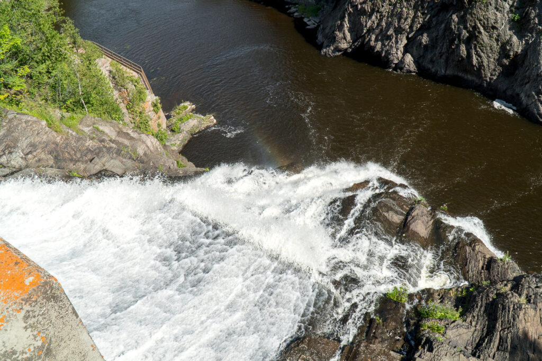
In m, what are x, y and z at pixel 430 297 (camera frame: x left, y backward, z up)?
(-6.68, -14.10, -4.90)

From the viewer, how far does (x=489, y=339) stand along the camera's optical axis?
1183 centimetres

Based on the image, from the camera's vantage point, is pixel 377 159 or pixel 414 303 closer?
pixel 414 303

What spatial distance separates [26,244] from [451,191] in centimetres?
2353

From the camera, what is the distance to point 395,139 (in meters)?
25.9

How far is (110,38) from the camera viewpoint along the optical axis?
145 feet

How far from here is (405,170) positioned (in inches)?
911

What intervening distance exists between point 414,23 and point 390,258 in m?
26.6

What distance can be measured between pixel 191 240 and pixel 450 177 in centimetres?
1724

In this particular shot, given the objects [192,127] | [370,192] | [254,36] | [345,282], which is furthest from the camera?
[254,36]

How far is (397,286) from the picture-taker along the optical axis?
1460 cm

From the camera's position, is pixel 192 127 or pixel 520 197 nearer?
pixel 520 197

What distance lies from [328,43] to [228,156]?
816 inches

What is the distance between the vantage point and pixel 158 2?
5331cm

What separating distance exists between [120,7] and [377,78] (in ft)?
139

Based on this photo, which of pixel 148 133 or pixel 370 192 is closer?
pixel 370 192

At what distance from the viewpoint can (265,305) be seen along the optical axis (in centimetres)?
1362

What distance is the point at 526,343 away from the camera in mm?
11203

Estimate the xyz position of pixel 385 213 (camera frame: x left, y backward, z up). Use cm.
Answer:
(-590, -1739, -171)

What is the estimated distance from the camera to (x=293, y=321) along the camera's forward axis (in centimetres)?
1320

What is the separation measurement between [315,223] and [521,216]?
41.2 feet

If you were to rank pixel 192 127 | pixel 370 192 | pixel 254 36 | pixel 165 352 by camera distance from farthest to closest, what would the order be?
pixel 254 36, pixel 192 127, pixel 370 192, pixel 165 352

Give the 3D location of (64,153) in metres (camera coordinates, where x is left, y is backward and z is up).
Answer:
(12.59, -20.47, 1.63)
